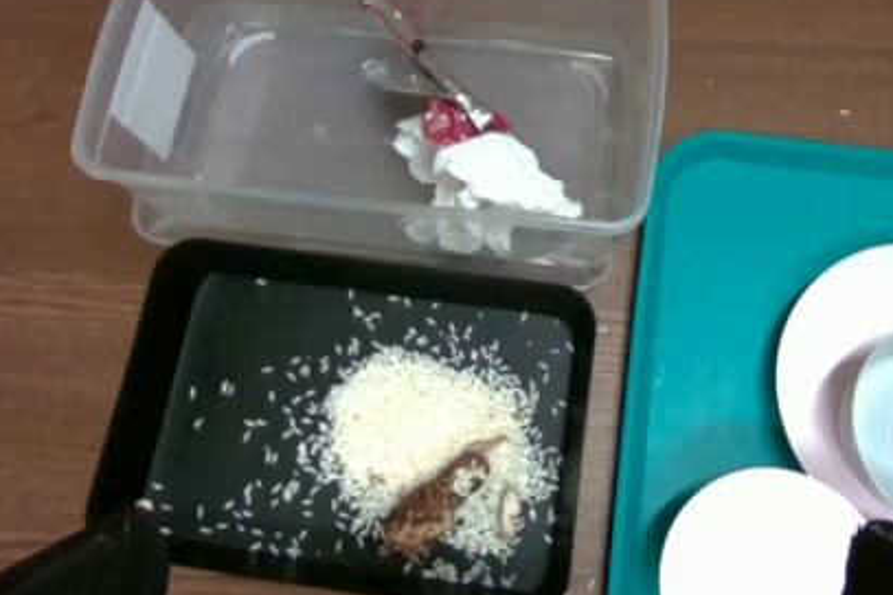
### Quick check: width of the black tray at (172, 462)? Give it in m.
0.191

### How long is the black tray at (172, 462) at its longest point? Give it in m.
0.269

